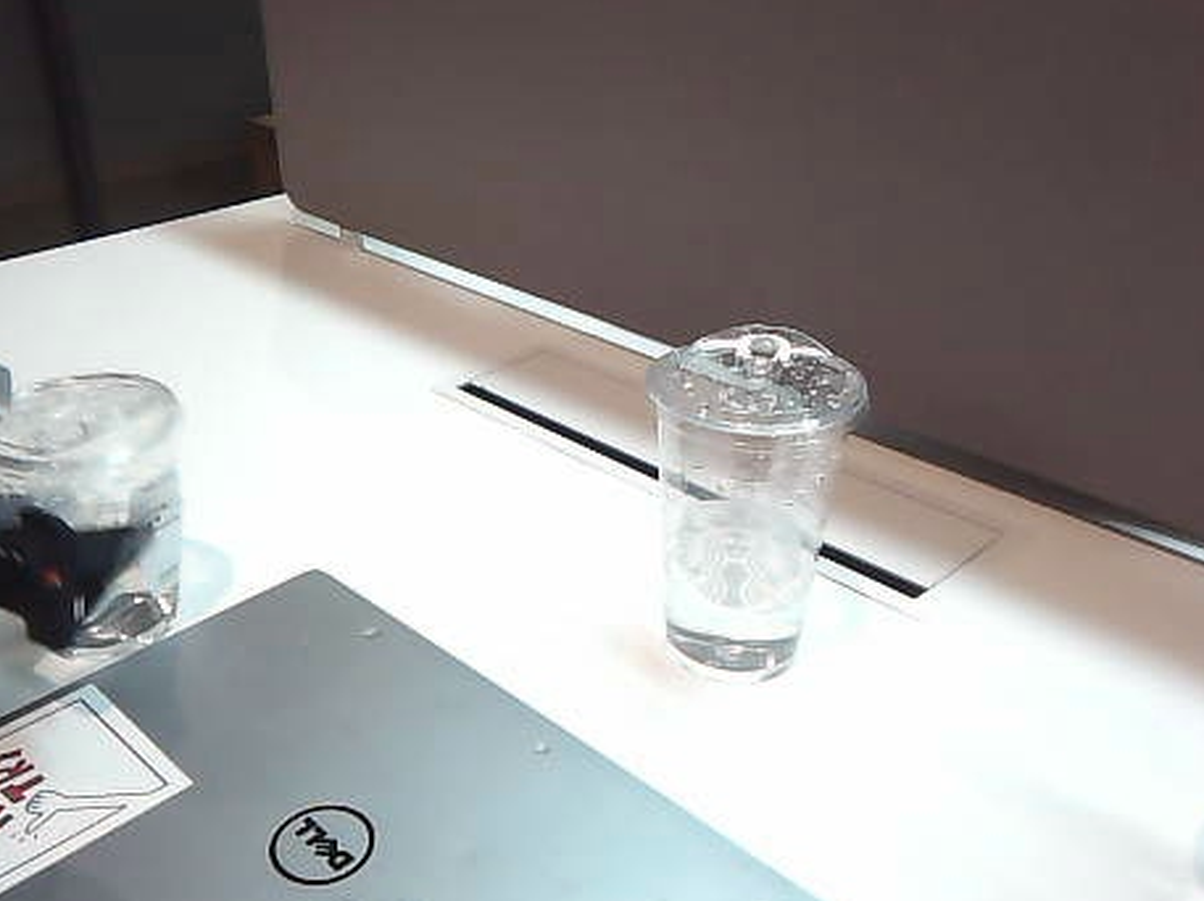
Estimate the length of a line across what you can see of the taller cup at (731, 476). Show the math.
Actual size ≈ 16.0 cm
Edge pixels: (681, 651), (775, 327)
Size in the image = √((775 − 681)² + (651 − 327)²) = 337 px
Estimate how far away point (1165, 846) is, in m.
0.479
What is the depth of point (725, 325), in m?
0.831
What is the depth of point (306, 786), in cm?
49.1
